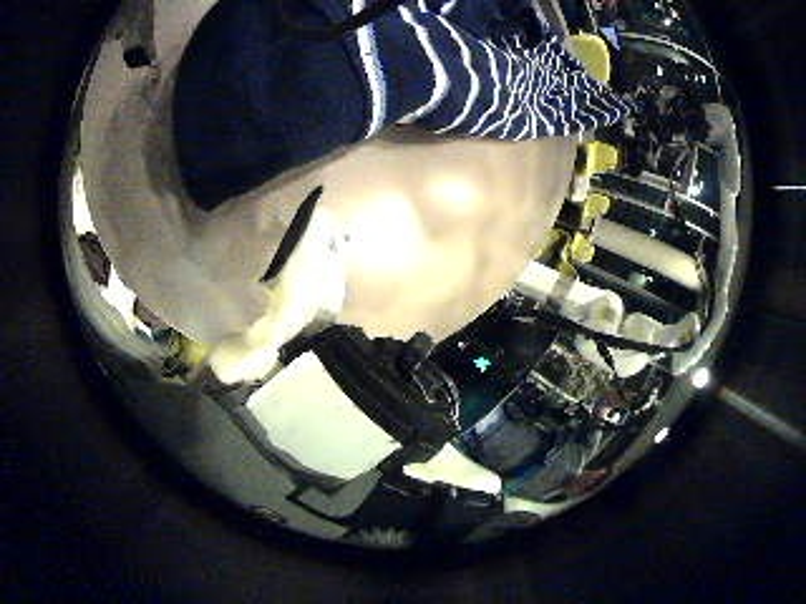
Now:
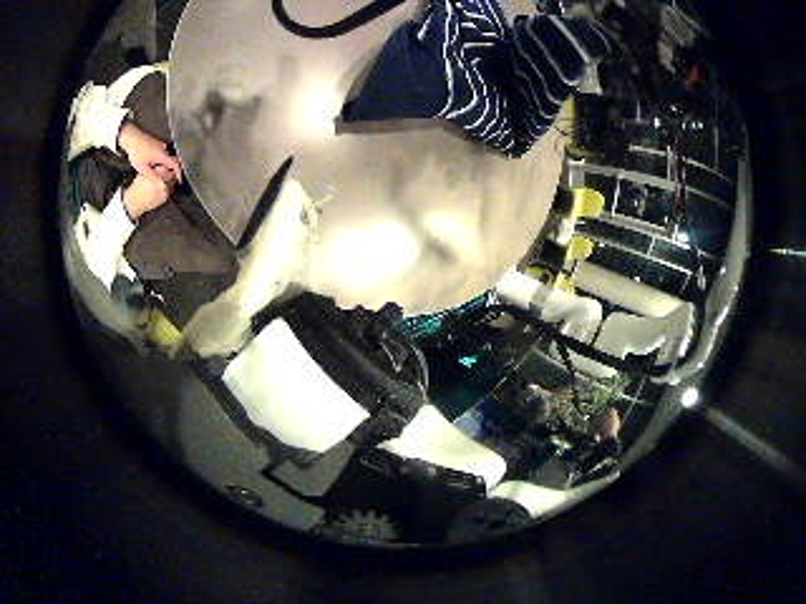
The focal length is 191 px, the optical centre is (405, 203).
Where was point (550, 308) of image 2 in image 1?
[570, 304]
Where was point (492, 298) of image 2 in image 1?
[509, 290]
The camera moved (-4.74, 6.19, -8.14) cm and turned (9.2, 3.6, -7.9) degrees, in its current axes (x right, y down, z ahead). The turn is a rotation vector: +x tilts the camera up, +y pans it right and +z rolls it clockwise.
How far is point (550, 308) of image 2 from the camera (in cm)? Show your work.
In image 1: (570, 304)
Lens distortion: too large to triangulate
Depth ≈ 37.2 cm
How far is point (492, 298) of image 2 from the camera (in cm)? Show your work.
In image 1: (509, 290)
Lens distortion: too large to triangulate
Depth ≈ 52.2 cm
